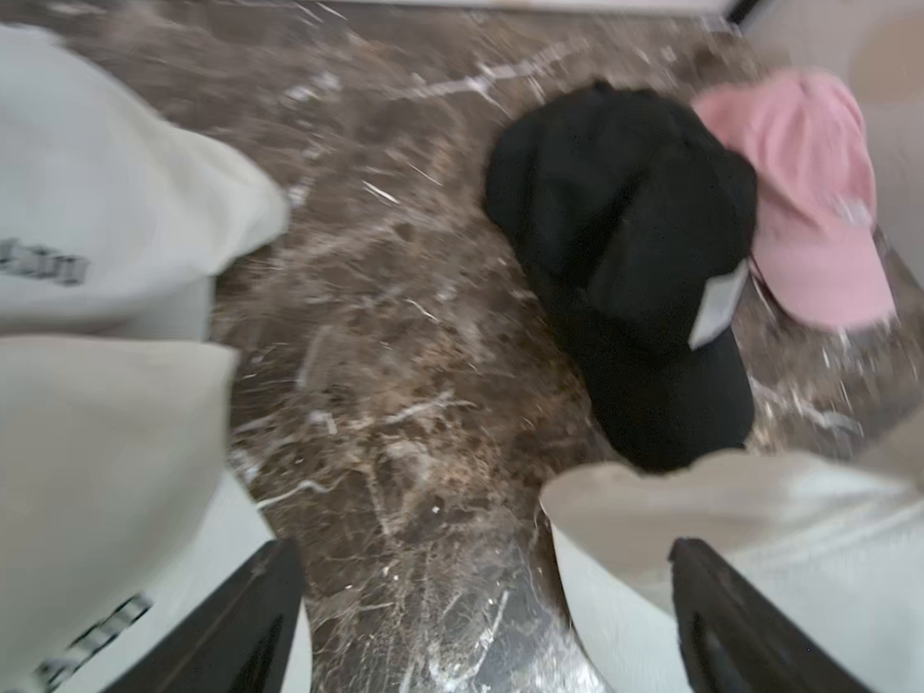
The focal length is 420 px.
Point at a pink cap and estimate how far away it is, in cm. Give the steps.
Pixel: (790, 121)
Opposite edges: (766, 81), (861, 326)
Size in pixels = √((861 − 766)² + (326 − 81)²) = 263 px
Real size ≈ 24.0 cm
Depth = focal length × real size ÷ size in pixels = 420 × 24.0 ÷ 263 = 38.3 cm
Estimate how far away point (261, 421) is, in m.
0.242
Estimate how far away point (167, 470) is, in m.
0.157
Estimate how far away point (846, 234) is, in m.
0.394
